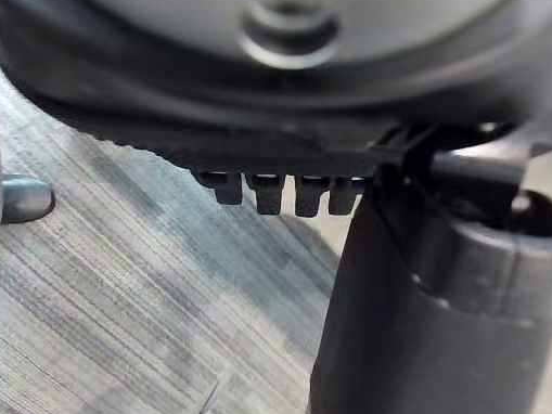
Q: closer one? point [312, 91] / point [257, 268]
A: point [312, 91]
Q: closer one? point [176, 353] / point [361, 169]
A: point [361, 169]
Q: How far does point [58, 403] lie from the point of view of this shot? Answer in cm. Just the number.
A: 51.1
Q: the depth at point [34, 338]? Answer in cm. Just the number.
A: 51.0
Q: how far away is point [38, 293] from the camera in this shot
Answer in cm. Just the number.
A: 52.0
